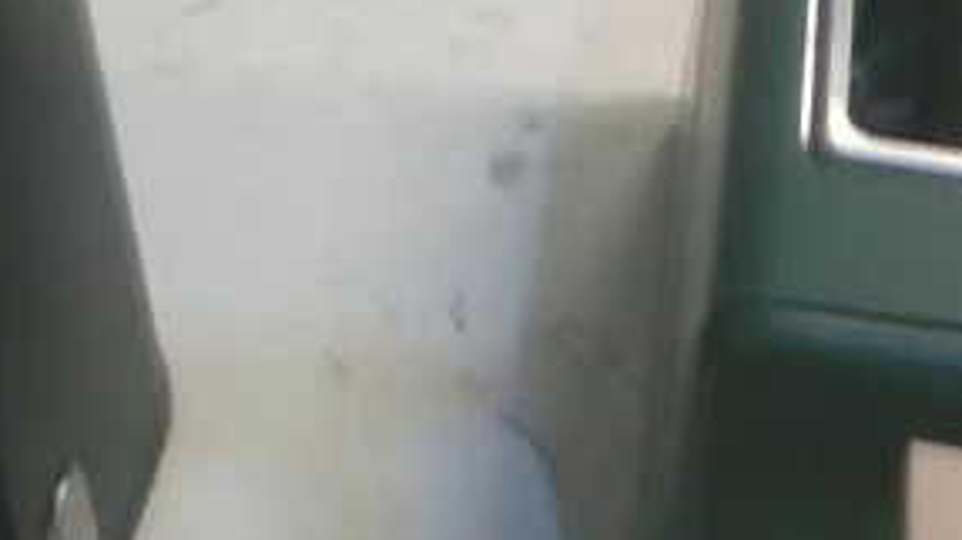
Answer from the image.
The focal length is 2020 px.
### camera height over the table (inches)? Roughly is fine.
16 in

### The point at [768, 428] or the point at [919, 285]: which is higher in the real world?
the point at [919, 285]

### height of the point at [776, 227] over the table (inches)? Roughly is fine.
6 in

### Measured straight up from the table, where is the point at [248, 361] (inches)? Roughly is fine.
0 in

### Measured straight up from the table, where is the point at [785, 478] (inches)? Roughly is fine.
5 in

